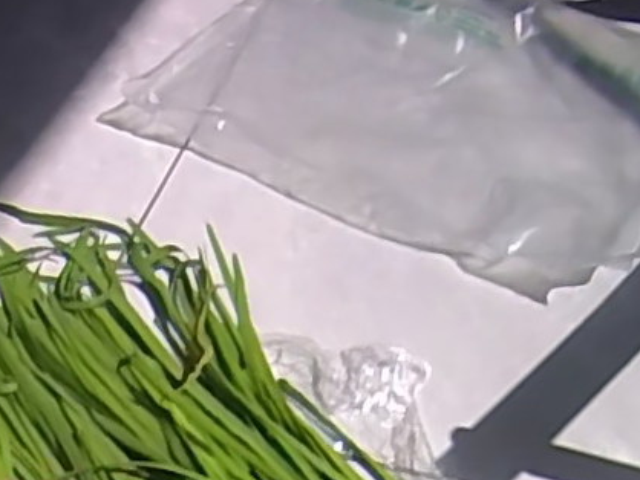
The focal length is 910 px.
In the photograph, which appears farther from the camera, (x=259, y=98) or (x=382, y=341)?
(x=259, y=98)

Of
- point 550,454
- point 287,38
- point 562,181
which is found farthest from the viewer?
point 287,38

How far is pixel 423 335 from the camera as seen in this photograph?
0.46 m

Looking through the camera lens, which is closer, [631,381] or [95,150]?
[631,381]

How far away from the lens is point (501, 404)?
1.427ft

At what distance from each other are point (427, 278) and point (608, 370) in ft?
0.34

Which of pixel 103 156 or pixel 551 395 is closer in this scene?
pixel 551 395

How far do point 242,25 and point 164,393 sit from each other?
30.2cm

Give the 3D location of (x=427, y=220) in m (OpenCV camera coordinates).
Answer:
(0.060, -0.011, 0.506)

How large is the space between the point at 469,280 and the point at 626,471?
0.421 feet

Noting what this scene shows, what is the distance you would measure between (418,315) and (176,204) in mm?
173

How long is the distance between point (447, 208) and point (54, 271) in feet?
0.74

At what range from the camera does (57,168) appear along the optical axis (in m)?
0.56

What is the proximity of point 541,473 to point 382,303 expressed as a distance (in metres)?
0.12

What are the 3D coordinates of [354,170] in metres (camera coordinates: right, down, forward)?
(0.020, -0.041, 0.535)

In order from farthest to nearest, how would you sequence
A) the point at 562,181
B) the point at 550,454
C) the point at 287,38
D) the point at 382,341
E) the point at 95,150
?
the point at 287,38, the point at 95,150, the point at 562,181, the point at 382,341, the point at 550,454

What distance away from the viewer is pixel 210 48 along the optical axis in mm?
604

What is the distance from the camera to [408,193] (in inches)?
20.45

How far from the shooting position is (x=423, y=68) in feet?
1.97

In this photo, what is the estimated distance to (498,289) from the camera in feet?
1.59

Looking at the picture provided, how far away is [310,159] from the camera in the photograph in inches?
21.31

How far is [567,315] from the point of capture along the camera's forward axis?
46.5 centimetres

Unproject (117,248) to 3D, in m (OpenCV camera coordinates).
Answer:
(-0.116, 0.005, 0.523)
